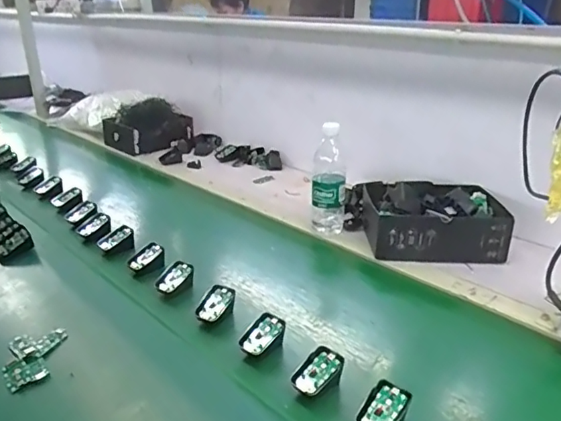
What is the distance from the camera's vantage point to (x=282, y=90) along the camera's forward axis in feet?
5.298

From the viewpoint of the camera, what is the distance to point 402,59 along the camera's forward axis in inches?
59.53

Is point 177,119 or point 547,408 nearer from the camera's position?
point 547,408

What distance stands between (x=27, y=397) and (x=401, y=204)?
2.405 feet

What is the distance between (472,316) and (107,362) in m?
0.578

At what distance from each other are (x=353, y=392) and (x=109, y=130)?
133.3 cm

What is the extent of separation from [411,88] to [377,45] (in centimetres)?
16.0

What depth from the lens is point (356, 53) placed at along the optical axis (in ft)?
5.027

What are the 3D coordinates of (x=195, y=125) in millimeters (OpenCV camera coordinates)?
(-285, -284, 1713)

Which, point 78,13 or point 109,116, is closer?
point 109,116

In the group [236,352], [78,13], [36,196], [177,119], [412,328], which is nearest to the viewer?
[236,352]

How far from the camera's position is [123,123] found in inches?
65.55

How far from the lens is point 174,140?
169.7 centimetres

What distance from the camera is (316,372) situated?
66.4 centimetres

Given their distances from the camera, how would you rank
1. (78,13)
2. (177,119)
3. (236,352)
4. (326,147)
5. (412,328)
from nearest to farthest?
(236,352)
(412,328)
(326,147)
(177,119)
(78,13)

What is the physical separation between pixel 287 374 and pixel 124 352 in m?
0.229

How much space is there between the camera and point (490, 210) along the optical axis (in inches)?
41.19

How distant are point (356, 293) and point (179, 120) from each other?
0.943 meters

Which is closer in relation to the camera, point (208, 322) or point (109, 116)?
point (208, 322)

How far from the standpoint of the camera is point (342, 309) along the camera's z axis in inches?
40.90

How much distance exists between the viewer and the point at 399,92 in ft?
5.087

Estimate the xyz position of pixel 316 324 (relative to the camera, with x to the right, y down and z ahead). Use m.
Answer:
(0.054, 0.175, 0.797)

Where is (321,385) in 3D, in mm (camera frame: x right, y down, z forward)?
(51, 221, 654)
